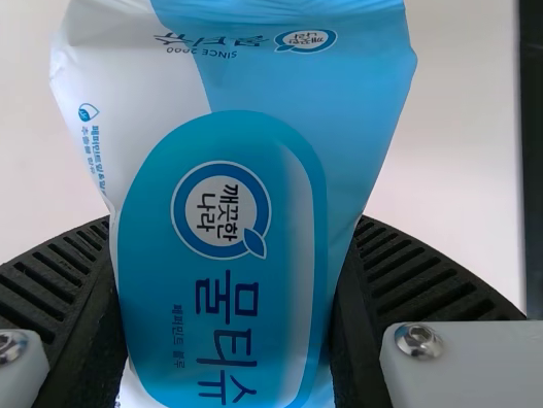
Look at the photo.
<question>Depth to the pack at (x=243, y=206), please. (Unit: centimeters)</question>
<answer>8.1</answer>
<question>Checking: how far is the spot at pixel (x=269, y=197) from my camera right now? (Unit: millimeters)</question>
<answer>81</answer>
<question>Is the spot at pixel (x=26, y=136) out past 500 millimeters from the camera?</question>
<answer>no</answer>
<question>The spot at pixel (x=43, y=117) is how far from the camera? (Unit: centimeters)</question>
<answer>28.7</answer>
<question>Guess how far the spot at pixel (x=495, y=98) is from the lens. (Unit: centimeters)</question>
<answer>22.5</answer>
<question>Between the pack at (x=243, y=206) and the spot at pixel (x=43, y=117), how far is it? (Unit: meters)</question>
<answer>0.268</answer>
